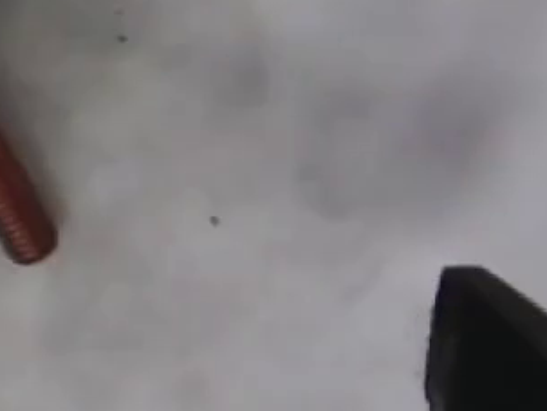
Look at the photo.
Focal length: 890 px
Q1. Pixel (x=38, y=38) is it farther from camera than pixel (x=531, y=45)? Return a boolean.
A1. False

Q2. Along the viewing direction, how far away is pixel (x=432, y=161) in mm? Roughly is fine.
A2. 181

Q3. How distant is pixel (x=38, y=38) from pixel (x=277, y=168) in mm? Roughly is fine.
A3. 51

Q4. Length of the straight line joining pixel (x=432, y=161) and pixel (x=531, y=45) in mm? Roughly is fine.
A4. 30

